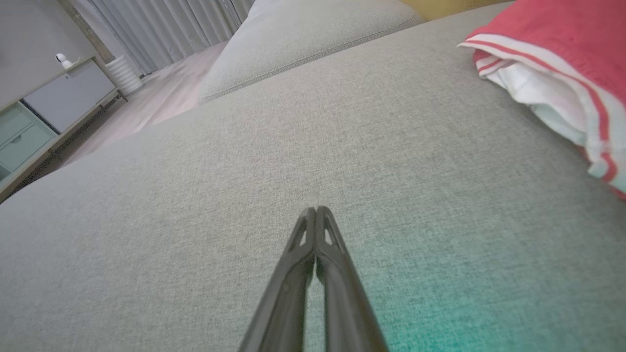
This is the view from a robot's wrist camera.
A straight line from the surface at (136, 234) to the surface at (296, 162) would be 13.5 centimetres long.
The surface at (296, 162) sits 17.7 centimetres from the camera.
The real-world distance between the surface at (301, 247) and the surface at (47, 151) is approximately 256.4 centimetres.
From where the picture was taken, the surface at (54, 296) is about 17.2 centimetres away.
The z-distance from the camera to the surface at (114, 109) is 243.8 centimetres.
